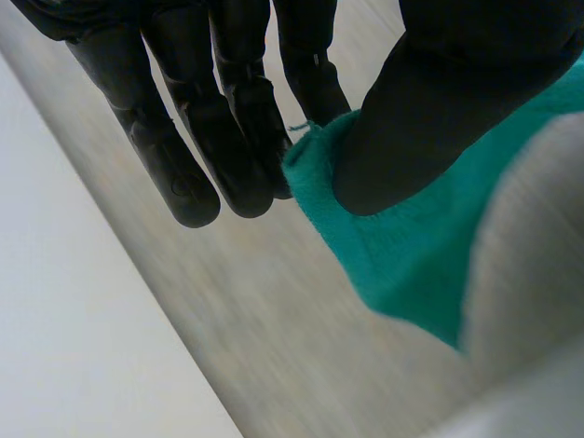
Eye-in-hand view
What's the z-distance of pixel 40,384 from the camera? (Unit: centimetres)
34.0 cm
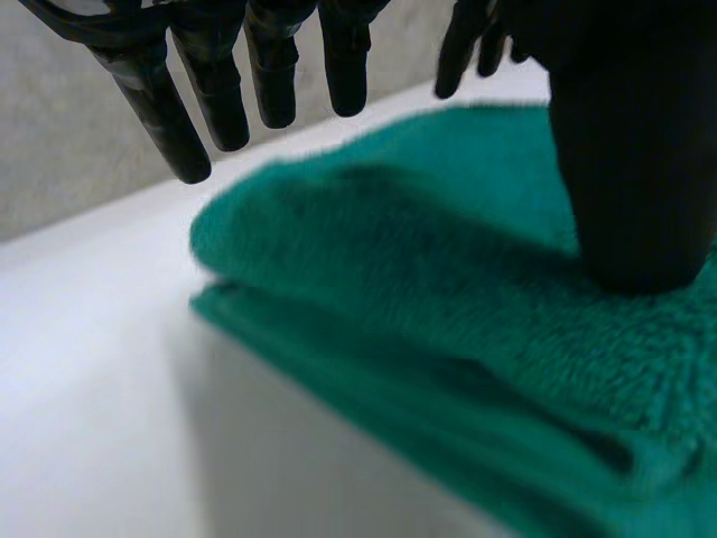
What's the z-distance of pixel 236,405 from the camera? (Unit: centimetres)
19.2 cm
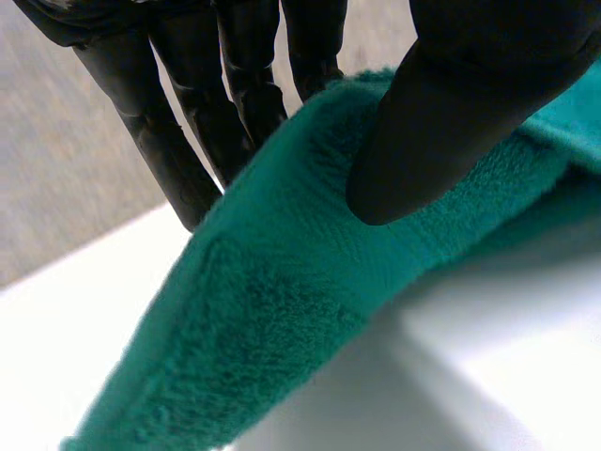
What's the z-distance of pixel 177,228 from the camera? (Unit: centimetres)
46.3 cm
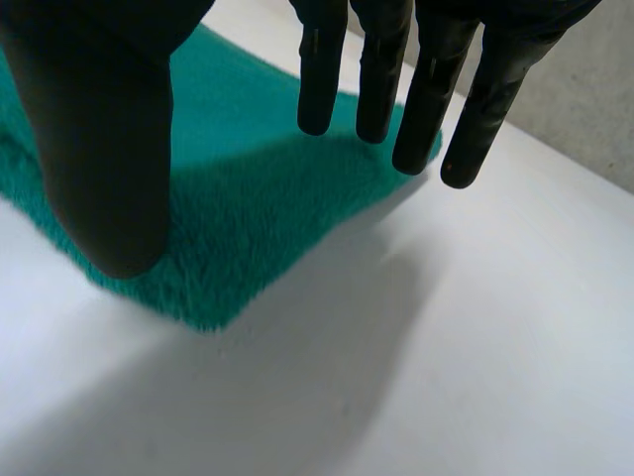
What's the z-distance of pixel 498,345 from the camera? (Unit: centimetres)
17.6 cm
